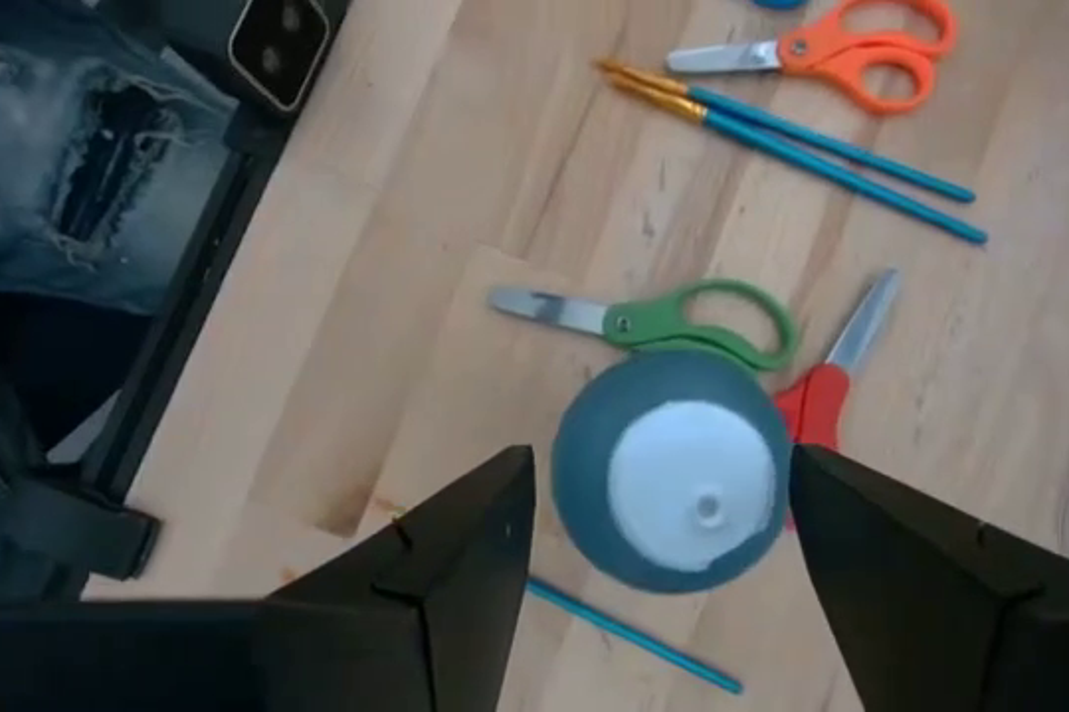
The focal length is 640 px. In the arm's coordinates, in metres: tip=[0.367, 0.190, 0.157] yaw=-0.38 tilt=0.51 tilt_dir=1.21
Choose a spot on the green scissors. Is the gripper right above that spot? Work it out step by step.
Green scissors: pixel (646, 325)
Where the gripper would land: (661, 467)
Error right in the picture ≈ 0.006 m, ignoring height (the point only appears left of the landing spot because of the viewpoint)
Error up in the picture ≈ 0.053 m
Picture right, in the arm's axes = (cos(yaw), sin(yaw)) = (cos(-0.38), sin(-0.38)) = (0.929, -0.371)
Picture up, in the arm's axes = (-sin(yaw), cos(yaw)) = (0.371, 0.929)
Move = error right × picture right + error up × picture up = 0.006 × (0.929, -0.371) + 0.053 × (0.371, 0.929) = (0.025, 0.047) m
Goal = tip + move = (0.367, 0.190) + (0.025, 0.047) = (0.392, 0.237) m
Distance to move = √(0.025² + 0.047²) = 0.053 m
Lined up (within 0.02 m)? 0.053 ≥ 0.02, so no
